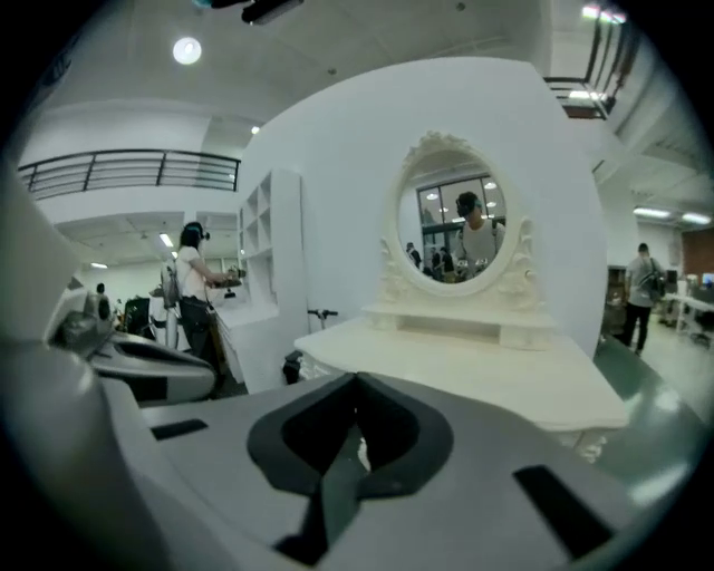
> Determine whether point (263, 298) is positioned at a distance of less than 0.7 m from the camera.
No
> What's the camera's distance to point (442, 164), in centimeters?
About 62.1 cm
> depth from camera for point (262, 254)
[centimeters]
About 140.8 cm
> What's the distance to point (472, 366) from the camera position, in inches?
About 14.9 in
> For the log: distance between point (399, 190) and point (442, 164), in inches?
About 9.3 in
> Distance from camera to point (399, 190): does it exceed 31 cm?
Yes
